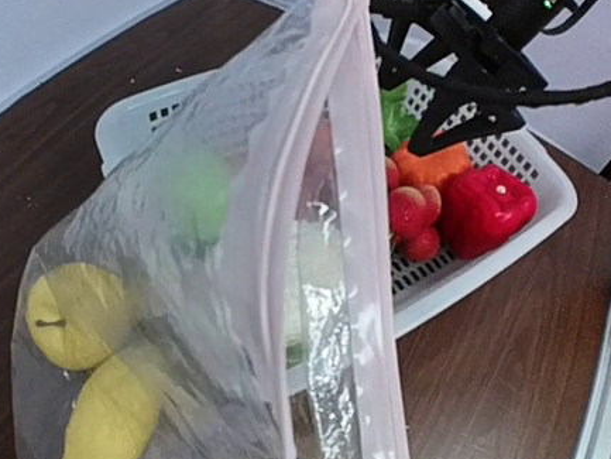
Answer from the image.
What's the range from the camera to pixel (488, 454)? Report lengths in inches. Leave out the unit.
13.2

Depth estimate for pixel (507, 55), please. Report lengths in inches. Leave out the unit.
9.7

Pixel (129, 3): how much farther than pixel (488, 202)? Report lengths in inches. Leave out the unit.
9.4

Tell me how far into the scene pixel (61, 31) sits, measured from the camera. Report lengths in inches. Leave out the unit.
20.7

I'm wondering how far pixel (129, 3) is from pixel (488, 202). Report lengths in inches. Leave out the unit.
22.1

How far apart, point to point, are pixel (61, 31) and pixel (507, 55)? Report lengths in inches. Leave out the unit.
21.2

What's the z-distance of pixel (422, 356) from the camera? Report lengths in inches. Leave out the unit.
15.0

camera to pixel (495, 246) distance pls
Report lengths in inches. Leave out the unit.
14.8

